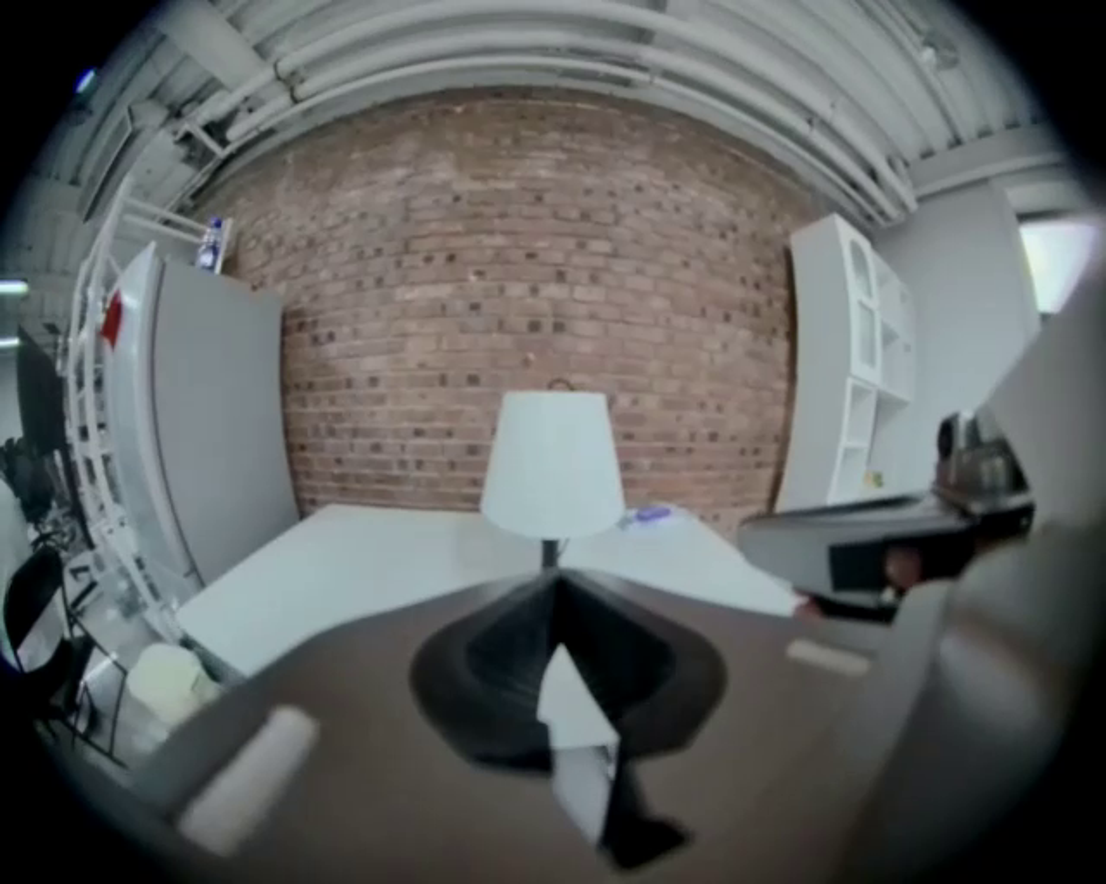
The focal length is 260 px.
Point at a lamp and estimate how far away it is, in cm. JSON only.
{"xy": [552, 461], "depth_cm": 30.6}
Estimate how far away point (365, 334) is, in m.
0.745
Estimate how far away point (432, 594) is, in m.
0.419
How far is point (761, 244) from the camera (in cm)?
78.5
